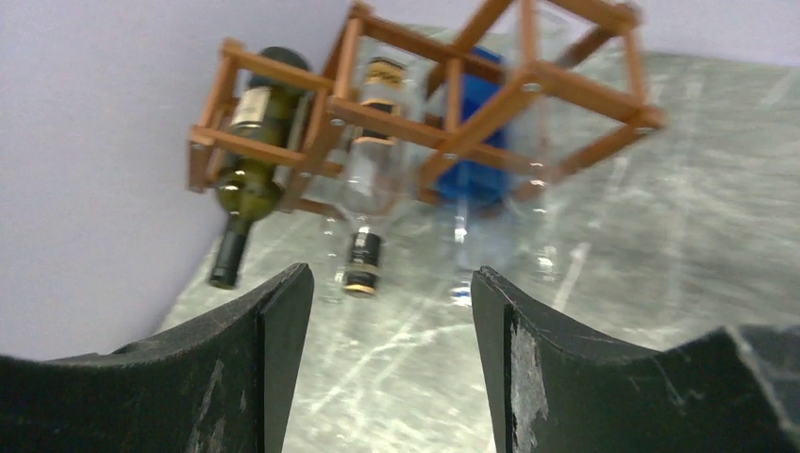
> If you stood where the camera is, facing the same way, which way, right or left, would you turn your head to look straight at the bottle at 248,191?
Left.
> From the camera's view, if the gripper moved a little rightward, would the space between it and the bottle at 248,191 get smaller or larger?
Larger.
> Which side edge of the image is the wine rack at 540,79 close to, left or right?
Right.
